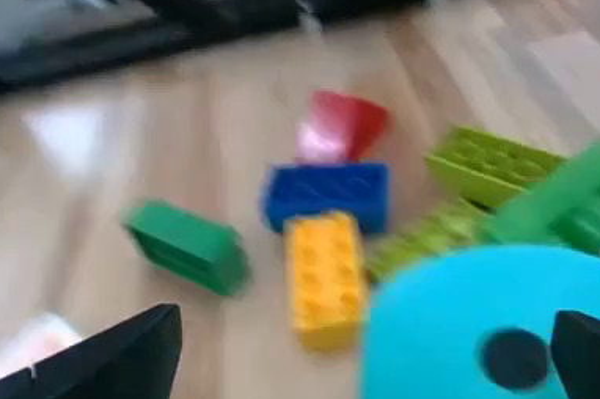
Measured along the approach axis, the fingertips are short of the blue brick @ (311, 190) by 6.5 inches.
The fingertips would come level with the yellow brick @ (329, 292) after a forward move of 4.1 inches.
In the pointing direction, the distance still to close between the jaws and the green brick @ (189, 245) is 5.1 inches.
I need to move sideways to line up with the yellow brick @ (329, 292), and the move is 0.3 inches to the left.
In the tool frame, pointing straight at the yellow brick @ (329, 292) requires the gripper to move down.
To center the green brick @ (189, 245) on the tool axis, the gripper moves 2.9 inches to the left and 1.3 inches down.
